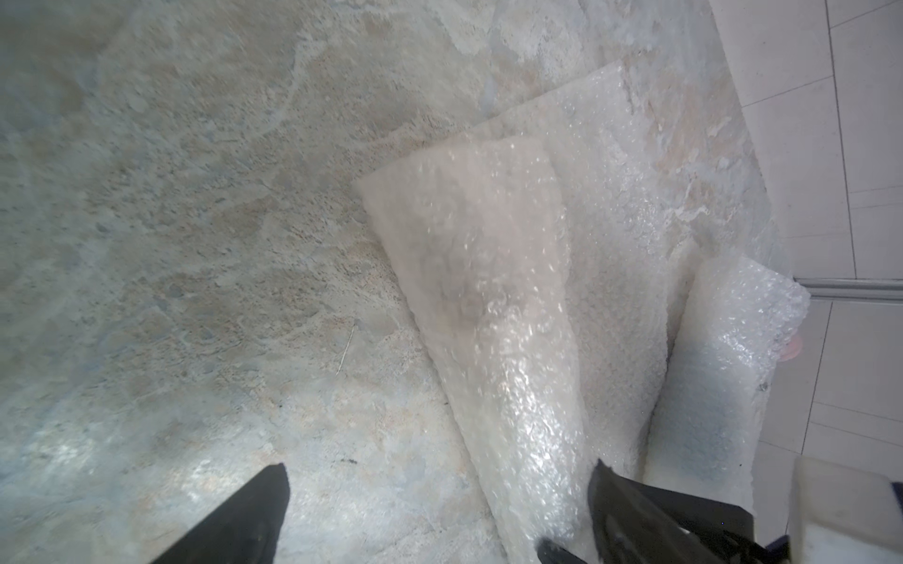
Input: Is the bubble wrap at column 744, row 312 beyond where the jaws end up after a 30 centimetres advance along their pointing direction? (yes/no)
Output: No.
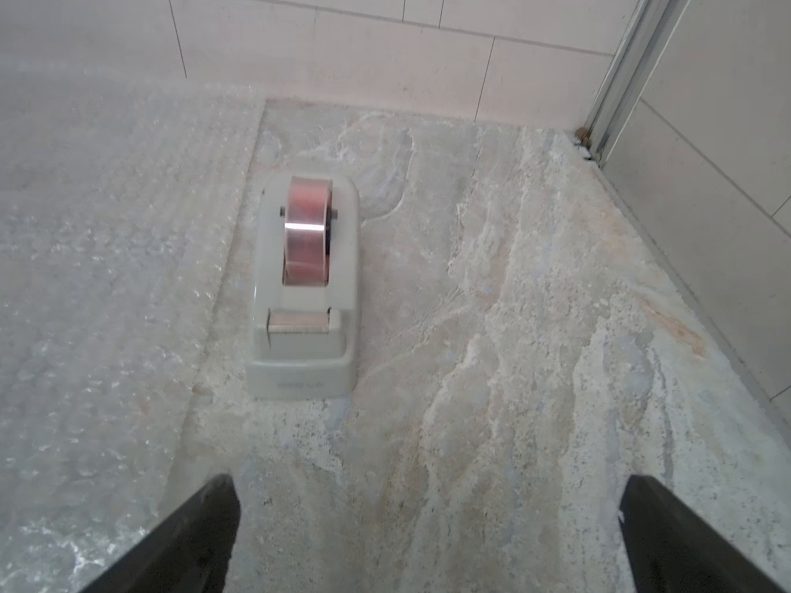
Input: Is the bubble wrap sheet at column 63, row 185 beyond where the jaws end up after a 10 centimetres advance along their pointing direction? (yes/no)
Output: Yes.
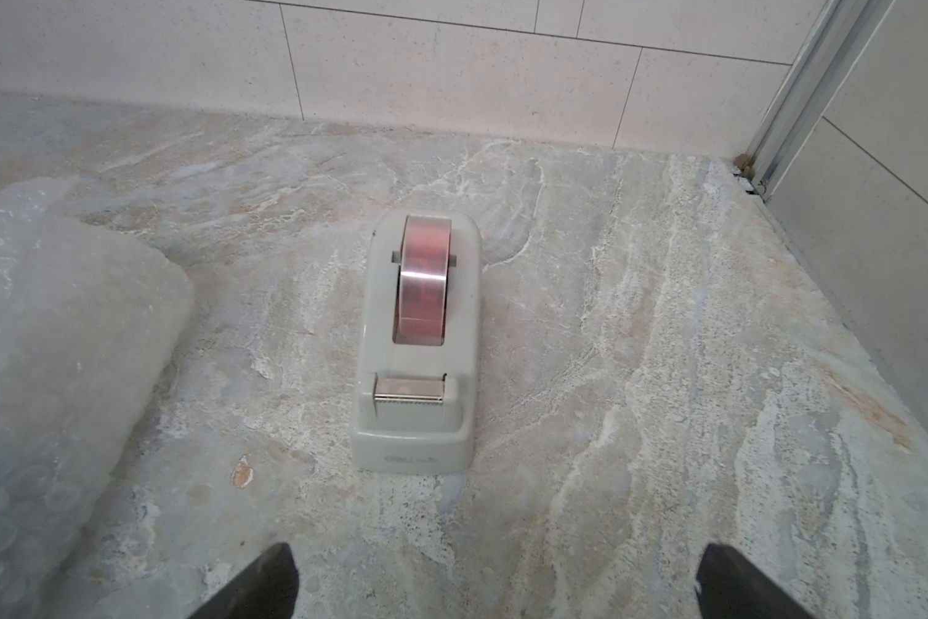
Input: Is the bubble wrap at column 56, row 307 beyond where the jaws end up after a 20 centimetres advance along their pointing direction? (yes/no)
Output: No.
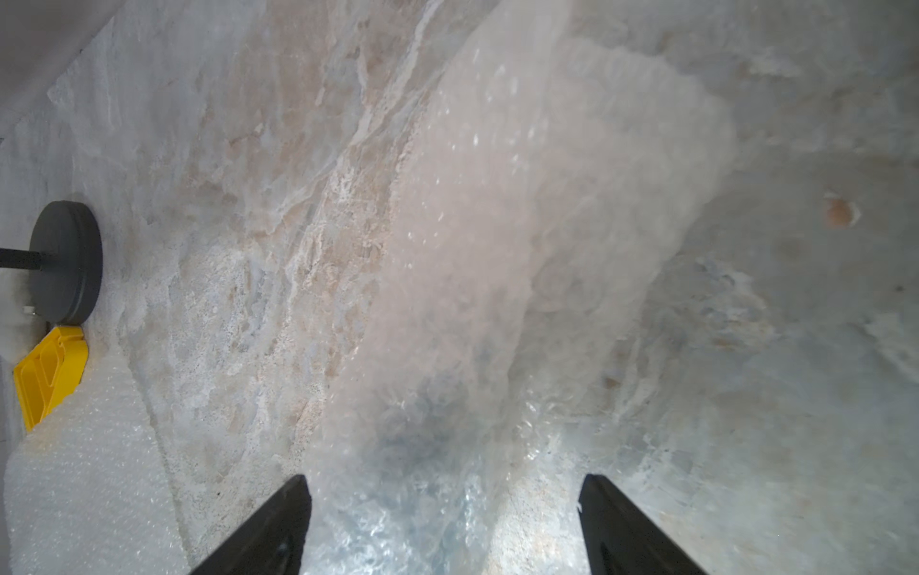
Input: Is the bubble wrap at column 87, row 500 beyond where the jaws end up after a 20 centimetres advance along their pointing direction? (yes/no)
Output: No.
